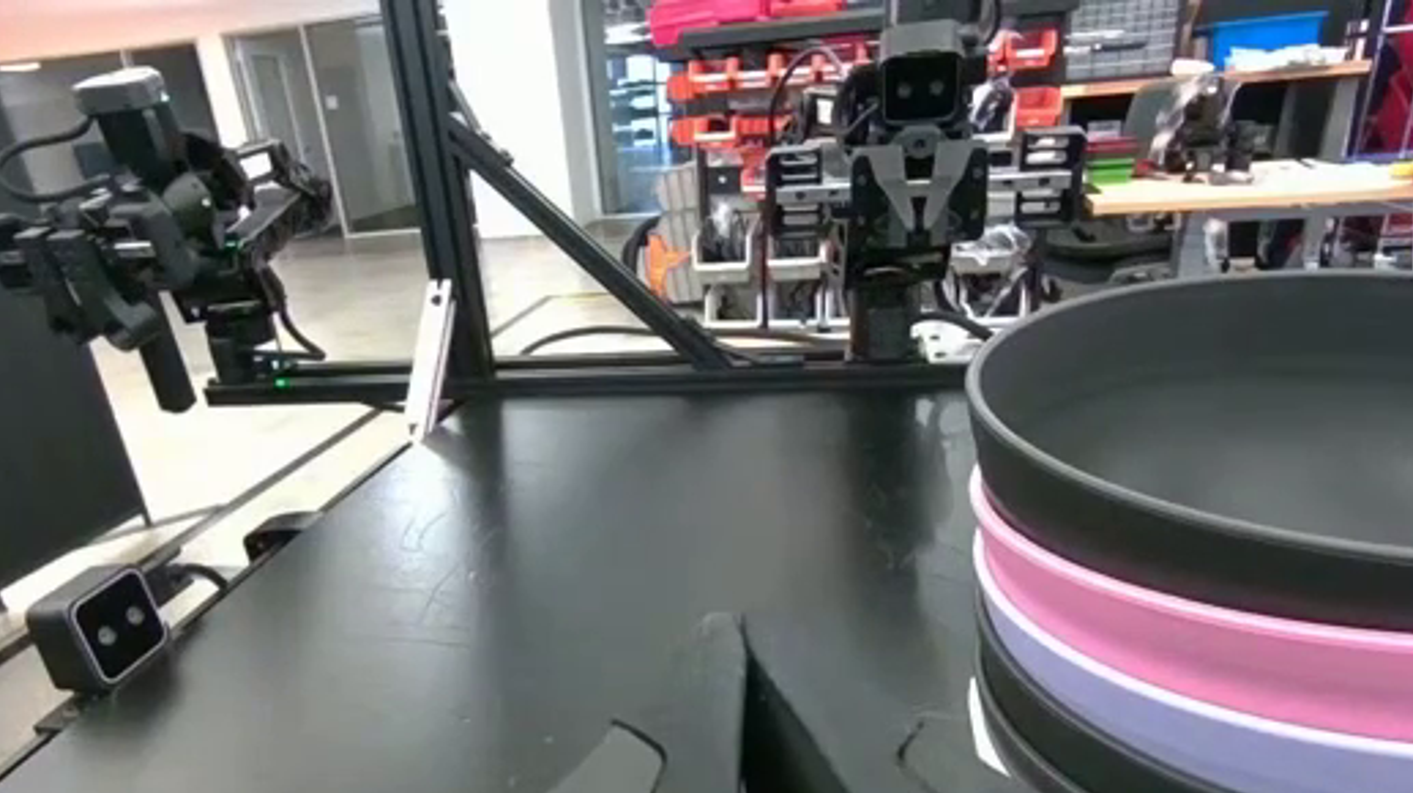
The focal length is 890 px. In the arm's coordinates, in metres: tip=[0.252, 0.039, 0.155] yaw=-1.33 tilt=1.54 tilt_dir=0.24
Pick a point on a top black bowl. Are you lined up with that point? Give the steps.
Top black bowl: at (1250, 427)
Going straight down, the gripper lands: below the picture
Gap right in the picture: about 0.147 m
Gap up in the picture: about 0.128 m
Picture right, in the arm's axes = (cos(yaw), sin(yaw)) = (cos(-1.33), sin(-1.33)) = (0.238, -0.971)
Picture up, in the arm's axes = (-sin(yaw), cos(yaw)) = (0.971, 0.238)
Move = gap right * picture right + gap up * picture up = 0.147 * (0.238, -0.971) + 0.128 * (0.971, 0.238) = (0.159, -0.112) m
Target = tip + move = (0.252, 0.039) + (0.159, -0.112) = (0.411, -0.073) m
Distance to move = sqrt(0.159^2 + (-0.112)^2) = 0.194 m
Lined up (within 0.02 m)? 0.194 >= 0.02, so no
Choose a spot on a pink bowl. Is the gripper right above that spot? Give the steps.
Pink bowl: at (1359, 682)
Going straight down, the gripper lands: below the picture
Gap right in the picture: about 0.099 m
Gap up in the picture: about 0.023 m
Picture right, in the arm's axes = (cos(yaw), sin(yaw)) = (cos(-1.33), sin(-1.33)) = (0.238, -0.971)
Picture up, in the arm's axes = (-sin(yaw), cos(yaw)) = (0.971, 0.238)
Move = gap right * picture right + gap up * picture up = 0.099 * (0.238, -0.971) + 0.023 * (0.971, 0.238) = (0.046, -0.091) m
Target = tip + move = (0.252, 0.039) + (0.046, -0.091) = (0.298, -0.052) m
Distance to move = sqrt(0.046^2 + (-0.091)^2) = 0.102 m
Lined up (within 0.02 m)? 0.102 >= 0.02, so no
